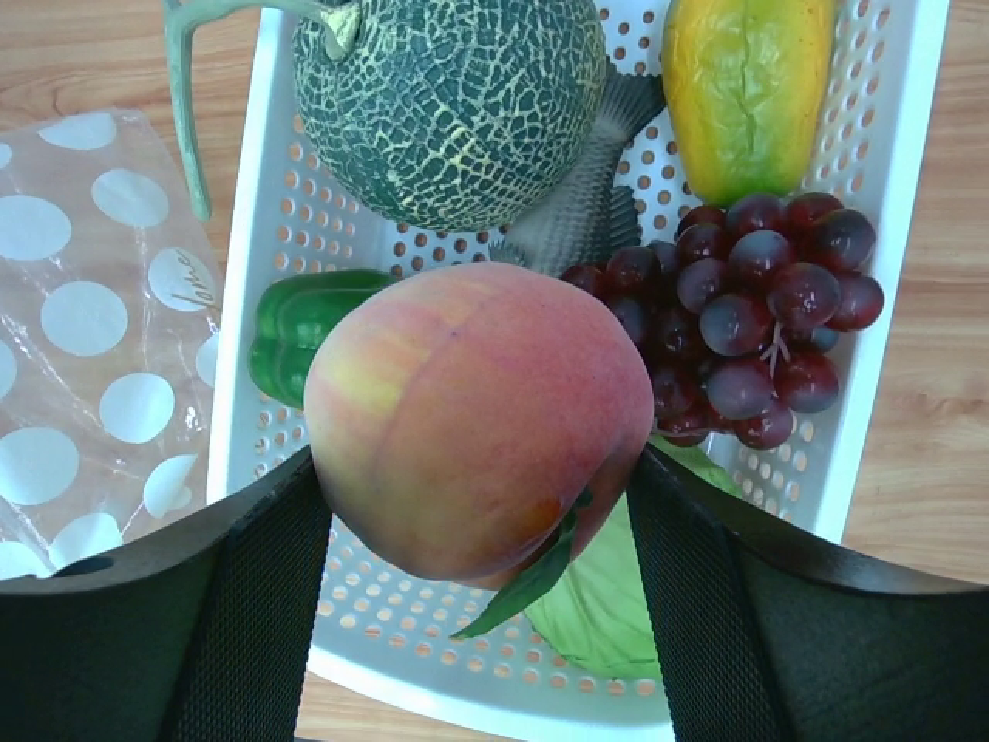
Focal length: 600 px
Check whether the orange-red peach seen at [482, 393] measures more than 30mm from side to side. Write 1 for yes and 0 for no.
1
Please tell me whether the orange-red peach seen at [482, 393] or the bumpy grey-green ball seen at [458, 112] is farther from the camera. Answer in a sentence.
The bumpy grey-green ball is further away.
